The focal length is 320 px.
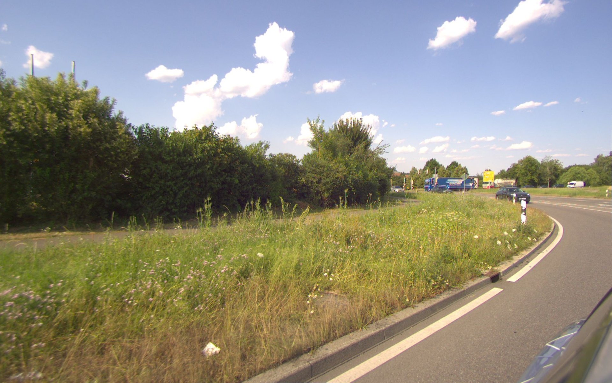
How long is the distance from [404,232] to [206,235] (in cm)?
450

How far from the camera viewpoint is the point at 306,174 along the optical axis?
16.7 meters

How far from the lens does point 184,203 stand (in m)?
10.9

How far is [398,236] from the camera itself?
282 inches

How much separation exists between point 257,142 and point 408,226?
29.5 feet

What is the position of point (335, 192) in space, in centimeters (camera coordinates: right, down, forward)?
(183, 26, 1728)

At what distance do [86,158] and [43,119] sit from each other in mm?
1422

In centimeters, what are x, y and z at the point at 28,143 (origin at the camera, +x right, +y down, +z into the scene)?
(-644, -101, 745)

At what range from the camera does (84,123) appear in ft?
26.8

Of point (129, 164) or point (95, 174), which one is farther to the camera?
point (129, 164)

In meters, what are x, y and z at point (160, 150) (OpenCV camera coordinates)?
(-4.46, -1.13, 9.99)

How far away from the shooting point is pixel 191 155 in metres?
10.4

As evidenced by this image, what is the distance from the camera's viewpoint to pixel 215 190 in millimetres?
11889

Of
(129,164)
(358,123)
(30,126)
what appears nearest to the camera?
(30,126)

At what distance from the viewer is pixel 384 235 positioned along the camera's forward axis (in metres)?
6.77

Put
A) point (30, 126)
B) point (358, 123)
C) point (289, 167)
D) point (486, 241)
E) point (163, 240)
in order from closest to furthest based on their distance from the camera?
point (163, 240) < point (486, 241) < point (30, 126) < point (289, 167) < point (358, 123)

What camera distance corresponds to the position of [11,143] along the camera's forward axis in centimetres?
718

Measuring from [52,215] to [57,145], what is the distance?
2.31m

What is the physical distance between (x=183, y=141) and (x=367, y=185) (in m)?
12.3

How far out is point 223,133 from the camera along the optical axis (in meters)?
12.5

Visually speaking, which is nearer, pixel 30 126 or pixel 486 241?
pixel 486 241

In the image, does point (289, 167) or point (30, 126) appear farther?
point (289, 167)

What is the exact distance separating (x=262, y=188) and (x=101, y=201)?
6.20 meters
